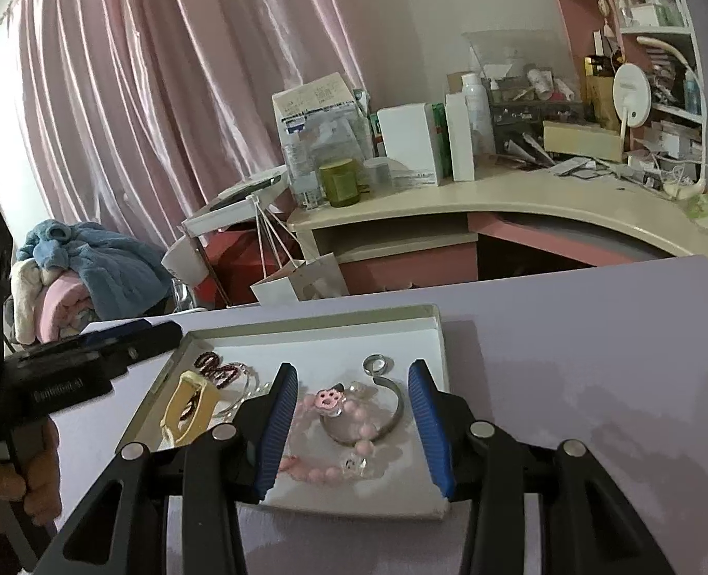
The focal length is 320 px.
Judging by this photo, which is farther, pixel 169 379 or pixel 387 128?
pixel 387 128

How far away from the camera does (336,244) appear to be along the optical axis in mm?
722

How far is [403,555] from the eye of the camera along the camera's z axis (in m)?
0.14

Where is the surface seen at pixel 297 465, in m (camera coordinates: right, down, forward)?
(-0.041, 0.130, 0.205)

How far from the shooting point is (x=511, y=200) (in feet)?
1.77

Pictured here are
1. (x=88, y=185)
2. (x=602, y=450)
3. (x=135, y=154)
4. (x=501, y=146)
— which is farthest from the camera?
(x=88, y=185)

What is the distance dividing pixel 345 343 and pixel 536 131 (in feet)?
2.61

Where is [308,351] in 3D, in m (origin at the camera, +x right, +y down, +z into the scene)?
(-0.046, 0.065, 0.316)

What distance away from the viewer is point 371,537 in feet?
0.51

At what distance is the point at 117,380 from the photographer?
358mm

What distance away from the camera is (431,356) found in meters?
0.27

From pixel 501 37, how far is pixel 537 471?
3.516 feet

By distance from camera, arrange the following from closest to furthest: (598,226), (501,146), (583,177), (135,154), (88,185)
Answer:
(598,226) → (583,177) → (501,146) → (135,154) → (88,185)

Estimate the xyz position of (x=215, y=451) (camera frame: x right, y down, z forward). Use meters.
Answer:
(-0.035, 0.041, 0.068)

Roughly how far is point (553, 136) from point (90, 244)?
4.952 ft

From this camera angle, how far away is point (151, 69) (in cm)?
70.4

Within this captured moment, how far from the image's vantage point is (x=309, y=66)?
31.98 inches

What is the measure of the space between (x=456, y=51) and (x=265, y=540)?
3.669 ft

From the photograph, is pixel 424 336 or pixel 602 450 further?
pixel 424 336

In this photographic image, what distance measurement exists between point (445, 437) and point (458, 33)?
1.06 m

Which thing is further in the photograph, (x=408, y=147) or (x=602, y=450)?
(x=408, y=147)

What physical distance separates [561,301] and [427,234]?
42.8 cm

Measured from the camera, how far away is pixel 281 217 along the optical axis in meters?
0.69
